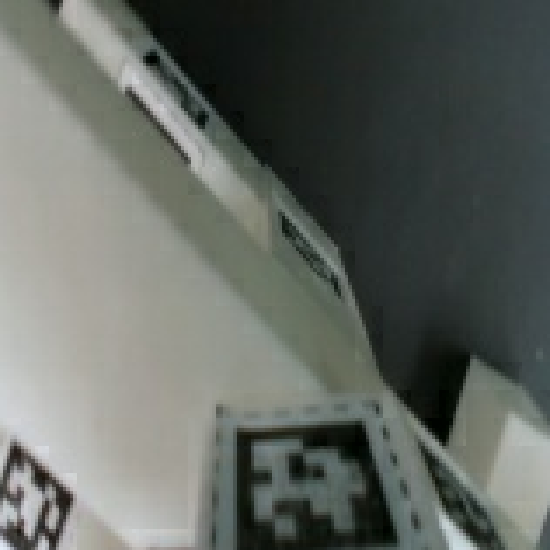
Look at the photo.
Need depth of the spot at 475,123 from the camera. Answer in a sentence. The distance from the camera to the spot at 475,123 is 18.6 centimeters.
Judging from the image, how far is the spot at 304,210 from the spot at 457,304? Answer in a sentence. The direct distance between the spot at 304,210 and the spot at 457,304 works out to 5.8 centimeters.
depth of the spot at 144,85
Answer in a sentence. The range from the camera to the spot at 144,85 is 14.5 centimeters.
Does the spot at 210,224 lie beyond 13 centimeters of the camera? Nope.
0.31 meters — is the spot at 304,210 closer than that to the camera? Yep.
